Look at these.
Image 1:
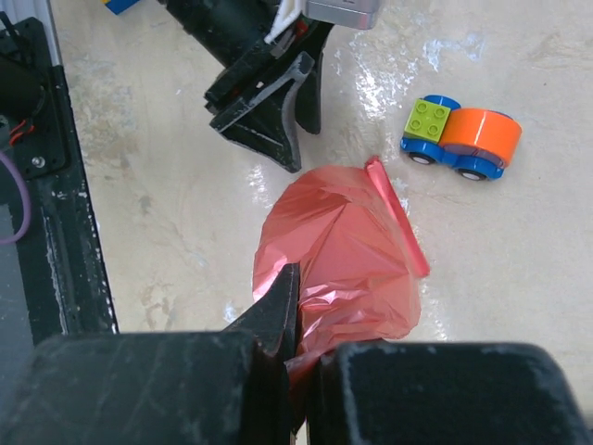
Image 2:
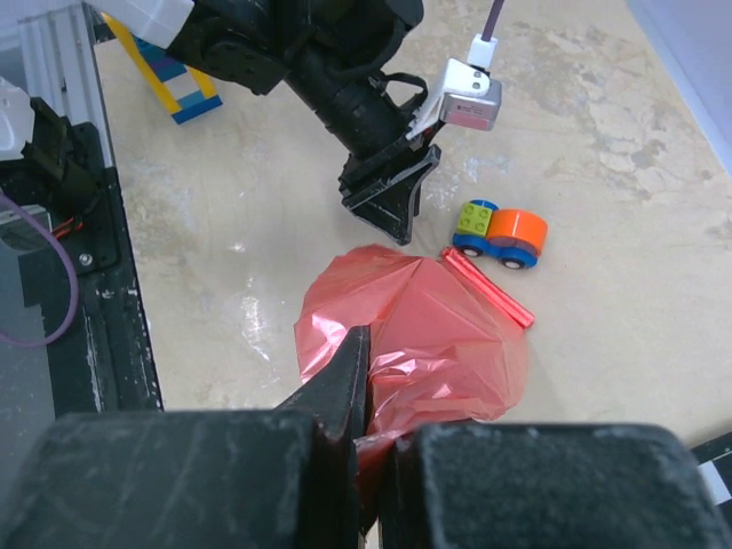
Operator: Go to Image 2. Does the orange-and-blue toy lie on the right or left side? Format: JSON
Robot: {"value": "right"}
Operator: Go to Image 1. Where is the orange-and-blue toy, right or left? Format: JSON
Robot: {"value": "right"}
